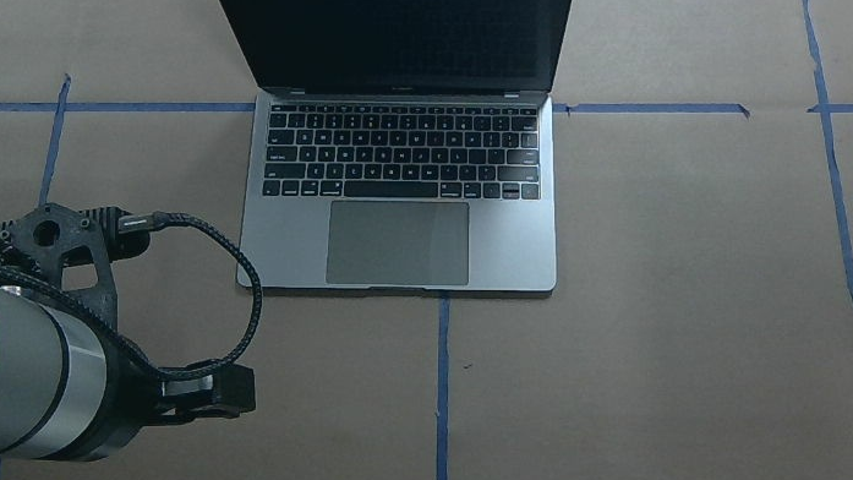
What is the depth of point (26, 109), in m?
0.894
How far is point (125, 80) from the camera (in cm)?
90.2
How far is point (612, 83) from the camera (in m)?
0.907
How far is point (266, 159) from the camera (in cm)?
86.3
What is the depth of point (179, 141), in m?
0.886
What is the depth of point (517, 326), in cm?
81.7
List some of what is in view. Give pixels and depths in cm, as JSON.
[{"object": "silver grey laptop", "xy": [403, 132], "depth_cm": 87.7}]
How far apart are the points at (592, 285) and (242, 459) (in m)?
0.362
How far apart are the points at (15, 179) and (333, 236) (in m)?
0.330
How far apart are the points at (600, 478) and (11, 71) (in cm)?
73.1
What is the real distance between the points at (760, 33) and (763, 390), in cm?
38.8
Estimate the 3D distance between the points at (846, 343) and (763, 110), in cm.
25.1
